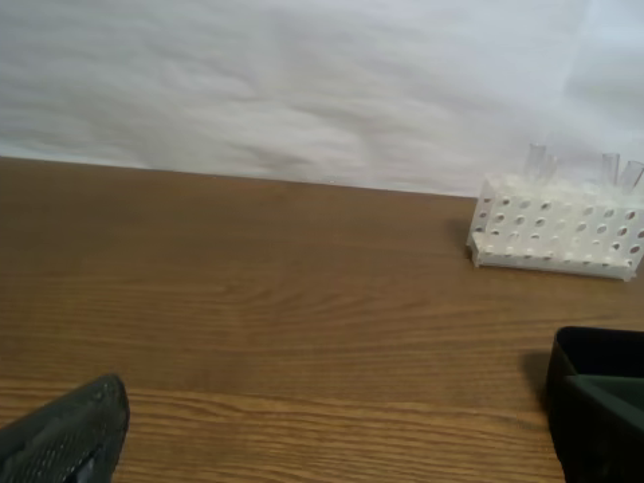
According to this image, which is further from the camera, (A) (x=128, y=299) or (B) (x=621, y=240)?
(B) (x=621, y=240)

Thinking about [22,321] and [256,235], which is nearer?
[22,321]

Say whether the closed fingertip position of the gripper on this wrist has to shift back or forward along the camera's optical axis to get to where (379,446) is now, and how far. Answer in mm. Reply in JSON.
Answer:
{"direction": "forward", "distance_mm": 182}

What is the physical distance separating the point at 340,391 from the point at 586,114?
516mm

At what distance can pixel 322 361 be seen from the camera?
340 millimetres

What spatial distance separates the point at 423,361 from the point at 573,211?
0.237m

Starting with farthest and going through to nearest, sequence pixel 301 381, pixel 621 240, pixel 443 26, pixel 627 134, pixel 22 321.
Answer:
pixel 627 134, pixel 443 26, pixel 621 240, pixel 22 321, pixel 301 381

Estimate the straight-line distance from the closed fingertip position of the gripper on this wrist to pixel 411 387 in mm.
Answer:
246

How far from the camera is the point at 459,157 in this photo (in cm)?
61.1

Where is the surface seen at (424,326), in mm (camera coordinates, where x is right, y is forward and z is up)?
(92, 383, -76)

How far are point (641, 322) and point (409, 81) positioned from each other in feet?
1.248

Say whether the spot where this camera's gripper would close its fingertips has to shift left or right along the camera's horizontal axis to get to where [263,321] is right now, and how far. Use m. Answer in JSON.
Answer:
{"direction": "left", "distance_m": 0.053}

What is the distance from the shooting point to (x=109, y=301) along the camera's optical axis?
386mm

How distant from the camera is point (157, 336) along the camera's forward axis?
0.353 m

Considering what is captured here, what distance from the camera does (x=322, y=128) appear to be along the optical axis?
23.62 inches

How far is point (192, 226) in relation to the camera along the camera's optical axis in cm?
50.9

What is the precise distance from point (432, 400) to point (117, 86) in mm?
551

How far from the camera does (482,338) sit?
1.225ft

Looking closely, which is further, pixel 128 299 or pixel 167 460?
pixel 128 299

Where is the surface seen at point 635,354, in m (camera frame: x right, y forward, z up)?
(0.245, 0.329, -0.089)

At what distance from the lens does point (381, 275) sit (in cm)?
45.0

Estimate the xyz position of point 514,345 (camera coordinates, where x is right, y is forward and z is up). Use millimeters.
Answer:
(167, 369, -90)

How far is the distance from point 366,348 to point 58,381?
0.228m

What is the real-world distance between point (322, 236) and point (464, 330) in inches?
7.77

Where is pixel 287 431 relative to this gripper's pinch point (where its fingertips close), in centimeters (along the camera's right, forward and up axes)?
(-2.5, 18.9, -8.9)

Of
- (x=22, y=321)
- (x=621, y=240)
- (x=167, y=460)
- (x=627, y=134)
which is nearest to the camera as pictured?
(x=167, y=460)

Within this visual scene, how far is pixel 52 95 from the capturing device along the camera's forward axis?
1.959 feet
